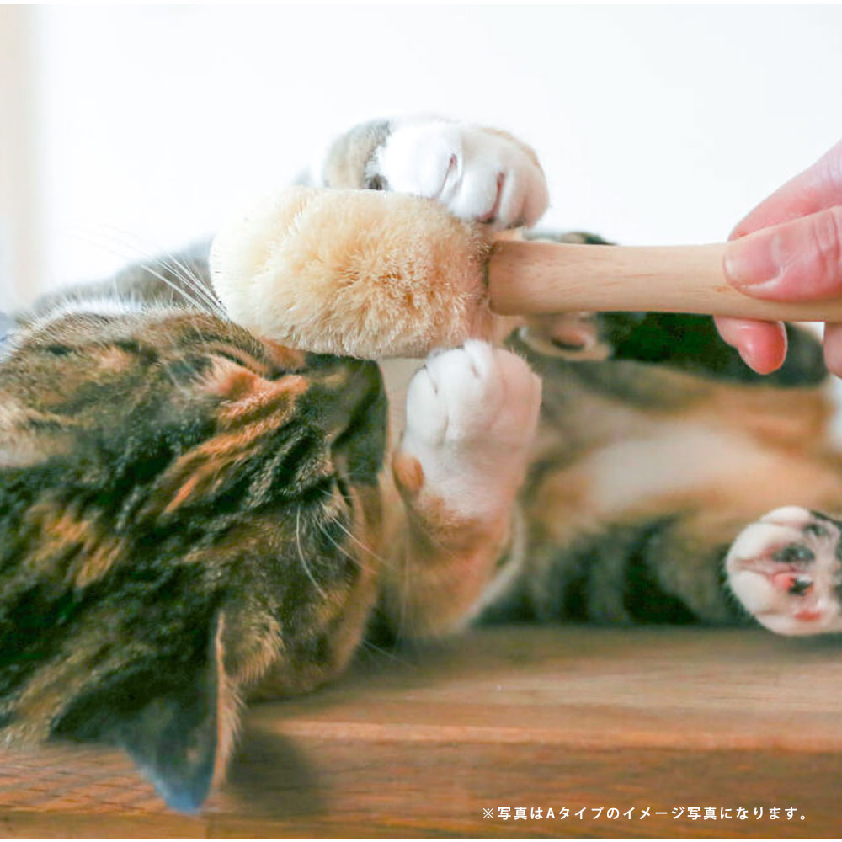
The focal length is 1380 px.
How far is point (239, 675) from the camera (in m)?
0.322
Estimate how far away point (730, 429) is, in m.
0.447
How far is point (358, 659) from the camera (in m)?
0.364
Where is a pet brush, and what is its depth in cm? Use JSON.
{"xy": [443, 274], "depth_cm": 30.7}
